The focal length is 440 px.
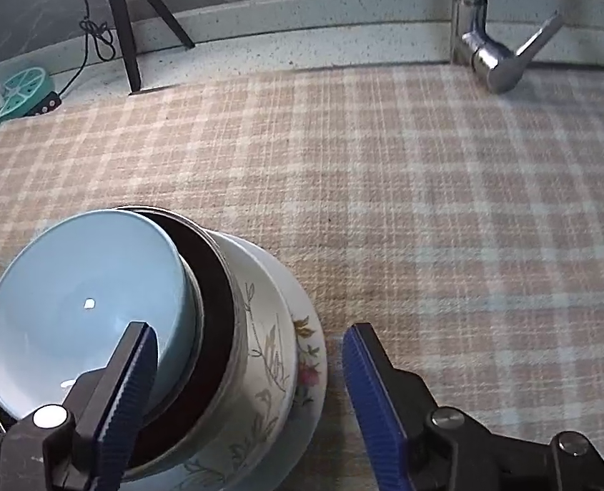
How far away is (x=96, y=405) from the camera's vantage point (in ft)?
0.26

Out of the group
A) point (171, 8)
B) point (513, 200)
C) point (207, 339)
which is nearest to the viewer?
point (207, 339)

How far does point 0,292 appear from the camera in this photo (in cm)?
18.4

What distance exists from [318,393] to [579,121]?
1.118 ft

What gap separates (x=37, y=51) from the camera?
549 millimetres

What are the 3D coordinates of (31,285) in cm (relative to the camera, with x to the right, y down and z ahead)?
(-13.3, 2.2, 18.9)

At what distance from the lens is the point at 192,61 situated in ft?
1.73

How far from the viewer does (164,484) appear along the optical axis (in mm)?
201

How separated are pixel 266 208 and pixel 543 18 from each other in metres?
0.48

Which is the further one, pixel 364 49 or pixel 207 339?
pixel 364 49

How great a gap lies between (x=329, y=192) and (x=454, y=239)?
4.00 inches

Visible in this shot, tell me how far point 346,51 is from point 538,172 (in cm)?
28.1

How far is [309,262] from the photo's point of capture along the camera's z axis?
311mm

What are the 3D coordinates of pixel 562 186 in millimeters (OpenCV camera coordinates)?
(217, -44, 318)

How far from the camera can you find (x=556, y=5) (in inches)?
18.25

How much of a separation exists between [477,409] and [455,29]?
13.61 inches

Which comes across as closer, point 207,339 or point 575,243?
point 207,339

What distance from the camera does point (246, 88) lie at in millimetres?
427

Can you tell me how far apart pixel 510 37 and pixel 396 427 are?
0.56 metres

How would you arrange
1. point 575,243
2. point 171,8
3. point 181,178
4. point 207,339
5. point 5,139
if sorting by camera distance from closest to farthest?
point 207,339 < point 575,243 < point 181,178 < point 5,139 < point 171,8

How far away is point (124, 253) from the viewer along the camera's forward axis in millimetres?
191

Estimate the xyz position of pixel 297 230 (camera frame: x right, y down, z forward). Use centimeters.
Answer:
(-0.3, -1.1, 32.4)

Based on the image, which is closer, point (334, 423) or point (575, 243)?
point (334, 423)
